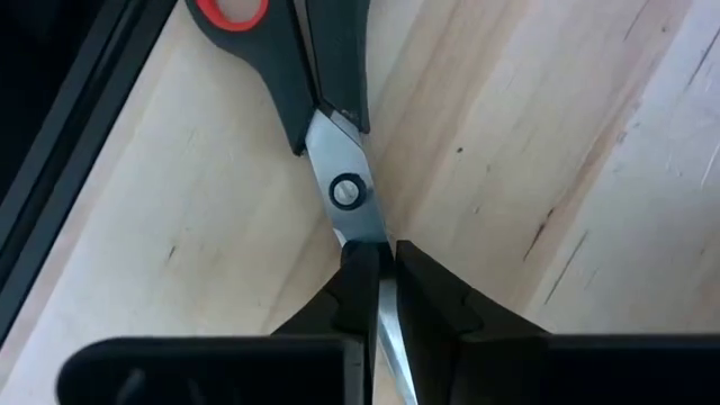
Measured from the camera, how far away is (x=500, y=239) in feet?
0.30

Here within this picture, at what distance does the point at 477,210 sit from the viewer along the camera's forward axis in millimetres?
90

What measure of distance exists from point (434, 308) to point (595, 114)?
0.06 meters

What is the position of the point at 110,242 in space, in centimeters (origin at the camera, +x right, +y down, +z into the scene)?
(-6.4, 1.1, 9.4)

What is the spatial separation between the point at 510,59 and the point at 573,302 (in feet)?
0.20

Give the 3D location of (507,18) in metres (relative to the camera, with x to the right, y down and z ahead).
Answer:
(0.035, -0.043, 0.086)

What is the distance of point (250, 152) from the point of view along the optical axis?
0.299 ft

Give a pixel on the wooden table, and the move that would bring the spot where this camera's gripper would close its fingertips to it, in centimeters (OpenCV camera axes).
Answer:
[540,134], offset (3.4, -3.4, -2.1)

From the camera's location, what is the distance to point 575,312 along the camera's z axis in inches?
3.62

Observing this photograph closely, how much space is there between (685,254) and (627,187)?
0.02 meters

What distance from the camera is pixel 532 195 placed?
8.9 centimetres

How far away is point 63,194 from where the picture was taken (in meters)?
0.10

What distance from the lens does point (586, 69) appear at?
8.6 centimetres

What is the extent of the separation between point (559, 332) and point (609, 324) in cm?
1.2

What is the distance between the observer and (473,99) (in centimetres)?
8.8
